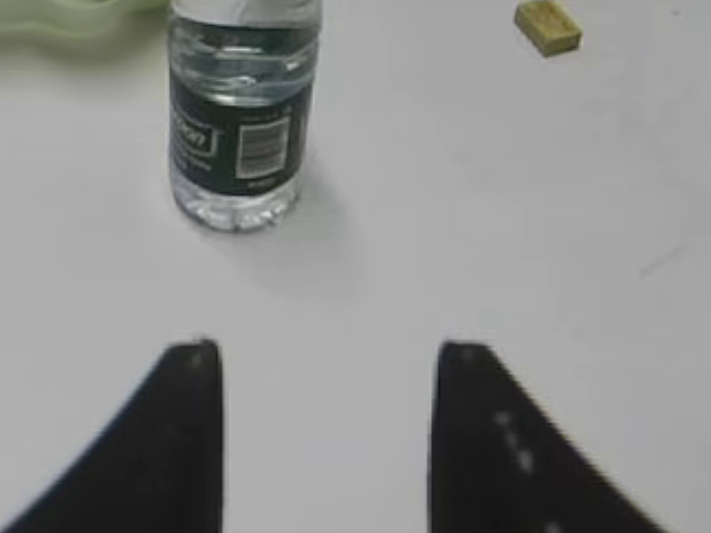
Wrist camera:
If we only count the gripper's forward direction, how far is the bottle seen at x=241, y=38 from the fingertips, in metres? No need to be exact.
0.28 m

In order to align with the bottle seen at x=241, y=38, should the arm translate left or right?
left

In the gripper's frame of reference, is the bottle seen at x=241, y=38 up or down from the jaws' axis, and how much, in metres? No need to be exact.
0.03 m down

